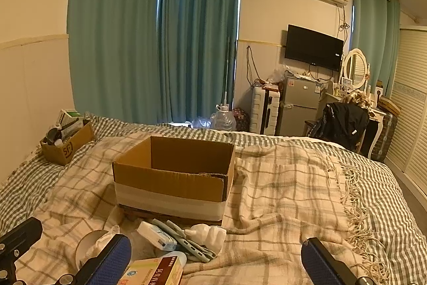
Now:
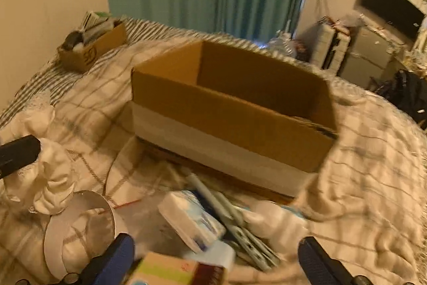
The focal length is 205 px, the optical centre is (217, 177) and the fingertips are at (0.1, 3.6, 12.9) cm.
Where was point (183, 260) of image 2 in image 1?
[154, 258]
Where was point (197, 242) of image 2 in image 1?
[160, 243]
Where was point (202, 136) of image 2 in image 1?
[156, 195]
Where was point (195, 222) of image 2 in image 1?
[157, 233]
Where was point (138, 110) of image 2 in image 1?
[118, 186]
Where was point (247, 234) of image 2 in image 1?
[190, 242]
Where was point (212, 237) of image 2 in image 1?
[168, 241]
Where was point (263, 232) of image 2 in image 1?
[199, 240]
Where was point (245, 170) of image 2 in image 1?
[184, 211]
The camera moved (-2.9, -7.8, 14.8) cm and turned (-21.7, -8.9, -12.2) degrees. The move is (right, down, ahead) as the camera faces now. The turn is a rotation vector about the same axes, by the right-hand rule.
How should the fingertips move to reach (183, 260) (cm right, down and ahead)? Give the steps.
Match in image 1: (154, 258)
Lens distortion: large, but it mostly cancels out here
Corrected for the turn = (154, 258) rotated by (21.7, 8.9, 12.2) degrees = (184, 165)
Shift in y = 165 - 260 = -95 px
Pixels from centre = 165 - 177 = -12 px
Depth = (focal length · move down - pixels from centre · move ahead) / shift = (205 · (-7.8) - (-12) · 14.8) / (-95) = (-1599 - (-177.6)) / (-95) = -1421.4 / (-95) = 15.0 cm
Right of the camera ≈ -2.6 cm
Down from the camera ≈ 6.5 cm
From the fingertips = (right, down, depth) - fingertips = (-2.6, 6.5, 15.0) - (0.1, 3.6, 12.9) = (-2.7, 2.9, 2.1) cm
Between the fingers? no
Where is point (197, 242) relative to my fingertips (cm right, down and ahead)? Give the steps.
Match in image 1: (160, 243)
Lens distortion: small
Corrected for the turn = (160, 243) rotated by (21.7, 8.9, 12.2) degrees = (191, 154)
Shift in y = 154 - 242 = -88 px
Pixels from centre = 154 - 177 = -23 px
Depth = (focal length · move down - pixels from centre · move ahead) / shift = (205 · (-7.8) - (-23) · 14.8) / (-88) = (-1599 - (-340.4)) / (-88) = -1258.6 / (-88) = 14.3 cm
Right of the camera ≈ -1.4 cm
Down from the camera ≈ 4.7 cm
From the fingertips = (right, down, depth) - fingertips = (-1.4, 4.7, 14.3) - (0.1, 3.6, 12.9) = (-1.5, 1.1, 1.4) cm
Between the fingers? maybe
